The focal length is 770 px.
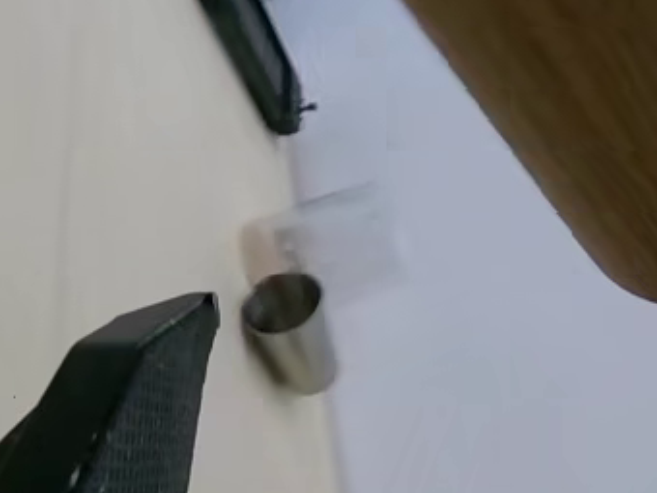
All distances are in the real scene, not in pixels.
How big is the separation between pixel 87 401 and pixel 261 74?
64.2cm

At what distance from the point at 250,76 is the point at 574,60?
24.88 inches

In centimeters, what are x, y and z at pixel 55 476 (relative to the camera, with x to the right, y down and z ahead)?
(-2.2, 1.8, 6.2)

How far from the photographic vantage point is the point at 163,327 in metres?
0.085

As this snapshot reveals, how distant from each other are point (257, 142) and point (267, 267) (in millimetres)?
207

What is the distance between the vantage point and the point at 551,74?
7.8cm

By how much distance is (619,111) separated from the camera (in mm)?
81

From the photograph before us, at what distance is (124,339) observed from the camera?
0.081 meters

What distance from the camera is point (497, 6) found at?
73 millimetres

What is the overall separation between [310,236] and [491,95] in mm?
454

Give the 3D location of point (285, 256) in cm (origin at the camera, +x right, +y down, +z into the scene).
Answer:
(-2.9, 0.6, 53.1)

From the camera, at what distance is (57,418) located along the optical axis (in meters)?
0.069

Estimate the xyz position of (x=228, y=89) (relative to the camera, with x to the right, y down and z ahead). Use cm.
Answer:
(-8.5, -13.5, 66.1)

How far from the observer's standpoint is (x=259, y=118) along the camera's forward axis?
736 millimetres

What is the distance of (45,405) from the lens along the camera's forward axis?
0.071 meters

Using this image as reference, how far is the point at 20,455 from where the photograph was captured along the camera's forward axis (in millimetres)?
65
